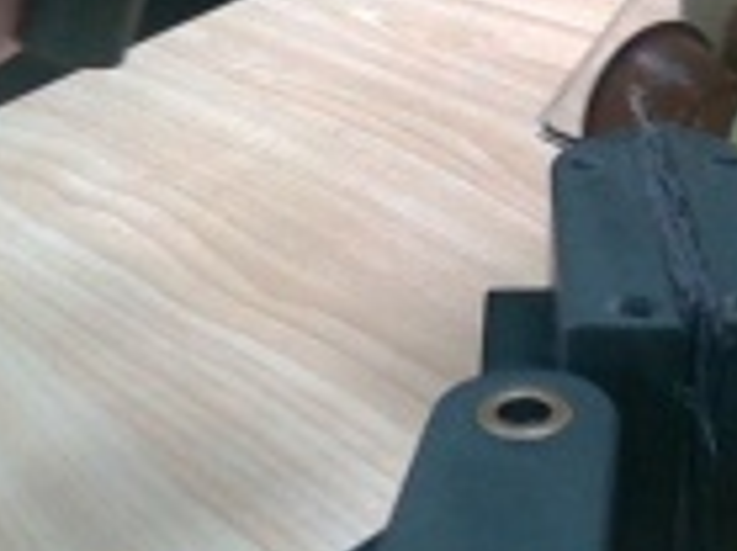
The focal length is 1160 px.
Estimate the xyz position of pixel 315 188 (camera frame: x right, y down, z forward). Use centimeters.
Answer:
(-1.9, -3.6, 46.8)

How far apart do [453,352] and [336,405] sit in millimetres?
39

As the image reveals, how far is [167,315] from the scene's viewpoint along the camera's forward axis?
0.419m

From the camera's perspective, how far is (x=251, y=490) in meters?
0.340

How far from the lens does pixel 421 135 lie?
484 millimetres

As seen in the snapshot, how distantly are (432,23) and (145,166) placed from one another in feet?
0.530

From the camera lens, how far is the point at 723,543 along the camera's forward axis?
0.080 meters

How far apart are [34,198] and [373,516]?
0.849 feet

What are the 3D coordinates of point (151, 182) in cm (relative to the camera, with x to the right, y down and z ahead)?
(-8.9, -4.0, 50.2)

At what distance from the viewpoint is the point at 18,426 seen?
388 millimetres

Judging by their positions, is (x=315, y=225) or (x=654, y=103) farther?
(x=315, y=225)

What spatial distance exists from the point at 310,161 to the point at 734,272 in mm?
409

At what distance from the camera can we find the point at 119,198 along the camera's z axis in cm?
49.6

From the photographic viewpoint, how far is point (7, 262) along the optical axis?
1.555 ft

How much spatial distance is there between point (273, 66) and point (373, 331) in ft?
0.755

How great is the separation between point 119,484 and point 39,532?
0.024 metres

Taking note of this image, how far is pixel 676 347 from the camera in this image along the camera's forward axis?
3.08 inches

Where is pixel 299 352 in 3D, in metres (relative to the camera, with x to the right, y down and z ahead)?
(-0.020, 0.024, 0.385)

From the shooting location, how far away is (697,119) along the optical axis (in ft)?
0.974
